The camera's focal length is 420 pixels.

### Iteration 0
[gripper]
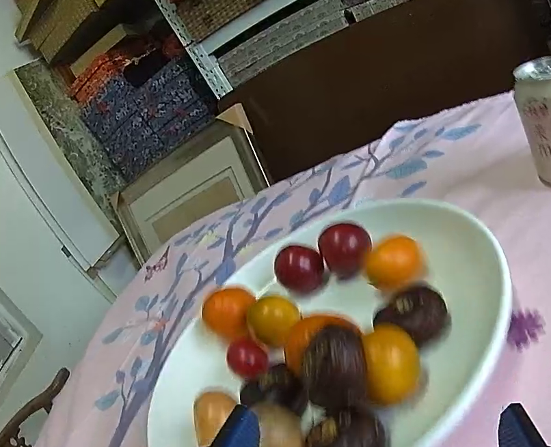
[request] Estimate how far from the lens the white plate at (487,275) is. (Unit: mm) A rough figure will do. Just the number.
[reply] 205
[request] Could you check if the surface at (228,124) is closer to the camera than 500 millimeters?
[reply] No
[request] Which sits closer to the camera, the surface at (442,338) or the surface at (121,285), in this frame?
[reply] surface at (442,338)

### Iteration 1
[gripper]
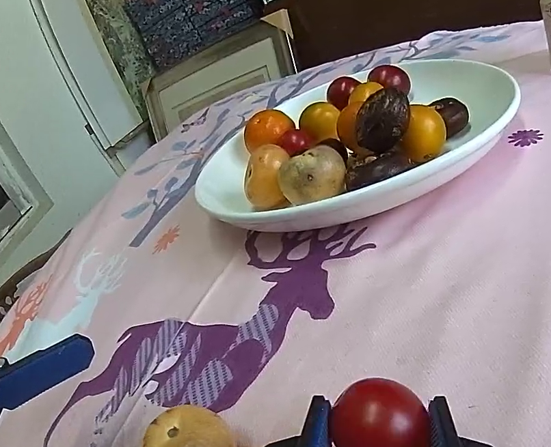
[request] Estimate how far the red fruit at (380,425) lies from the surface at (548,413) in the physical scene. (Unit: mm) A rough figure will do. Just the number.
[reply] 65

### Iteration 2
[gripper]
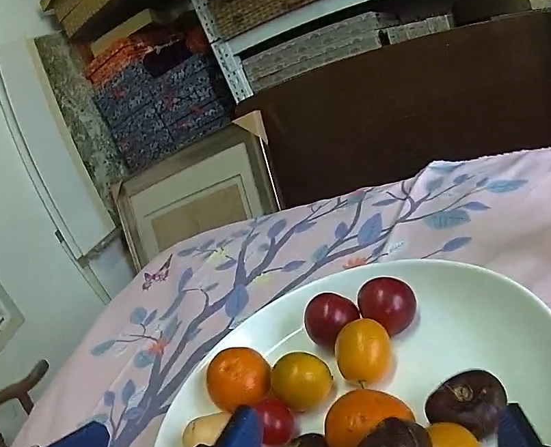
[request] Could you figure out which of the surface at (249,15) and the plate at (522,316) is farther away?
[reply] surface at (249,15)
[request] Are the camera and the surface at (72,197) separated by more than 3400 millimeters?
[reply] No
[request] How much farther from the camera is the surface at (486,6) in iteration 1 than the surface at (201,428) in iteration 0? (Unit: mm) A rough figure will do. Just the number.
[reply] 700
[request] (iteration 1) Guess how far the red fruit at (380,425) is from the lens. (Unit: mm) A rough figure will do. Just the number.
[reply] 100
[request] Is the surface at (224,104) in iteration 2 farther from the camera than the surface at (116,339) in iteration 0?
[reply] Yes
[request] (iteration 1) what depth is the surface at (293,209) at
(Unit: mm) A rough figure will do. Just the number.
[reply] 227
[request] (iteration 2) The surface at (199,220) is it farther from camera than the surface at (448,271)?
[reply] Yes
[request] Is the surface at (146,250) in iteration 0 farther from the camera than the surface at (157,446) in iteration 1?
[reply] Yes
